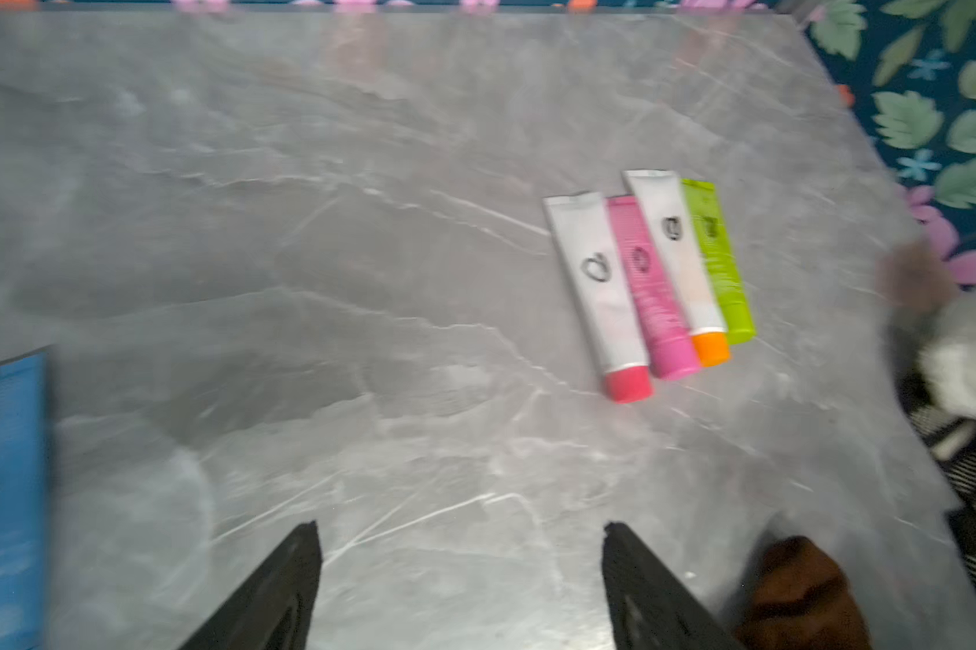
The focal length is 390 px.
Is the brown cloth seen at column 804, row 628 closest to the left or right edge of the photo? right
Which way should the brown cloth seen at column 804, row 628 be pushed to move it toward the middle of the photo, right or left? left
